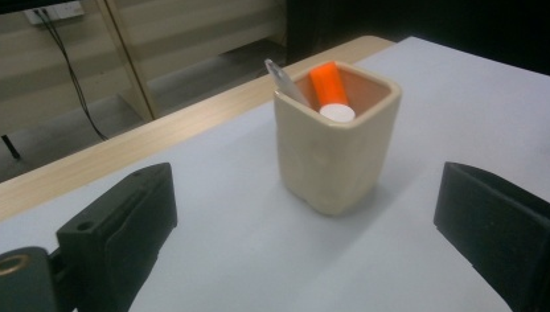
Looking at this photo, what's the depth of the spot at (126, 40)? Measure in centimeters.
123.9 centimeters
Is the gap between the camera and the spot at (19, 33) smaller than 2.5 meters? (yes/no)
yes
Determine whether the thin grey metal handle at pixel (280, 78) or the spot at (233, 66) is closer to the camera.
the thin grey metal handle at pixel (280, 78)
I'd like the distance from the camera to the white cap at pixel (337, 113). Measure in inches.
9.2 inches
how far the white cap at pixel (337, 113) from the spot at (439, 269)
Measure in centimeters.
14.7 centimeters
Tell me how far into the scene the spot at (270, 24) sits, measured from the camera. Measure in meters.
1.725 meters
